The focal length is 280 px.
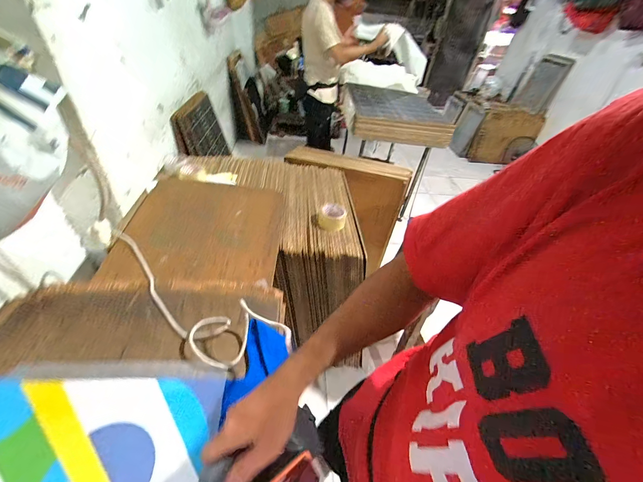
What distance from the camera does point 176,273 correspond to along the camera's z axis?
0.74 metres

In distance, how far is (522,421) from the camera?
182 mm

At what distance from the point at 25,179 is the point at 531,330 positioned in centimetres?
68.6

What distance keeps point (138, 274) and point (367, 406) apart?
654 mm

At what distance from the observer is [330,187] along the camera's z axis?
3.838 ft

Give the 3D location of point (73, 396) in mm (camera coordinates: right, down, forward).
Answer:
(-447, 279, 505)

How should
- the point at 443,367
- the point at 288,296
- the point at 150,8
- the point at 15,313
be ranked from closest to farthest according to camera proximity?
the point at 443,367
the point at 15,313
the point at 288,296
the point at 150,8

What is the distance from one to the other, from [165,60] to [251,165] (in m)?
0.88

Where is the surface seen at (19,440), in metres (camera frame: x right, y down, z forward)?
(-0.492, 0.326, 0.458)

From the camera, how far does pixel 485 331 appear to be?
0.23 metres

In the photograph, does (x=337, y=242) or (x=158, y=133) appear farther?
(x=158, y=133)

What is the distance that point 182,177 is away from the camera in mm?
1083

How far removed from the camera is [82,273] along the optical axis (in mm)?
1021

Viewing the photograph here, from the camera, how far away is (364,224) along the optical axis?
1.47 metres

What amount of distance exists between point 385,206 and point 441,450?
1.25m

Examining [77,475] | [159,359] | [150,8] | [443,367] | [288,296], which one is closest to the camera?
[443,367]

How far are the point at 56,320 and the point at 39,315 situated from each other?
47mm

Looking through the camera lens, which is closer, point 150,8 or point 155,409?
point 155,409

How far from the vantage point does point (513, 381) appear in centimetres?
19.5

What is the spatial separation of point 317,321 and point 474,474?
0.86m

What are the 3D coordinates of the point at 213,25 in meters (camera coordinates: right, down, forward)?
(-0.870, -1.733, 2.254)

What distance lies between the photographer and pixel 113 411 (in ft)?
1.63

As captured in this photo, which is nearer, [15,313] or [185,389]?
[185,389]
